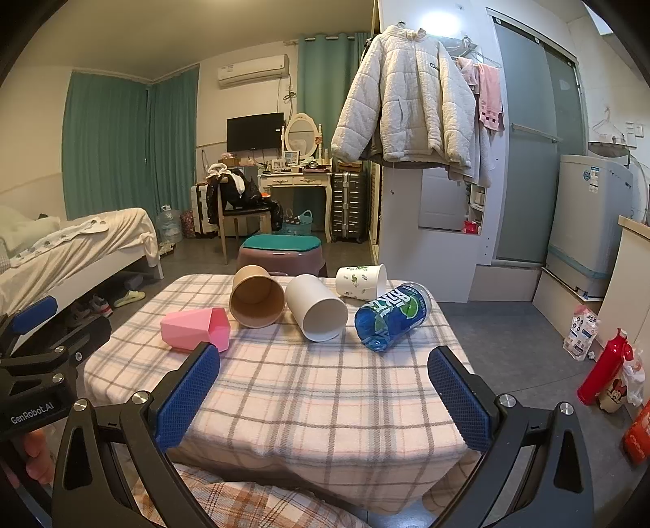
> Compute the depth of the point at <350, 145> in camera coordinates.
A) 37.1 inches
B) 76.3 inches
A
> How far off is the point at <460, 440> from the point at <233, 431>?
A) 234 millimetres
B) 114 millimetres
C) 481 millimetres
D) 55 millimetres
A
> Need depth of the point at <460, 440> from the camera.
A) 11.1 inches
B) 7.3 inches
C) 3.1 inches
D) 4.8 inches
B
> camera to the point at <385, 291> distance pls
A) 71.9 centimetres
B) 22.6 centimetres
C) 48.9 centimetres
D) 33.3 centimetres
C
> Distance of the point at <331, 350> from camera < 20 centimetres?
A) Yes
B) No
B
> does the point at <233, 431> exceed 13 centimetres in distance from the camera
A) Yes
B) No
A
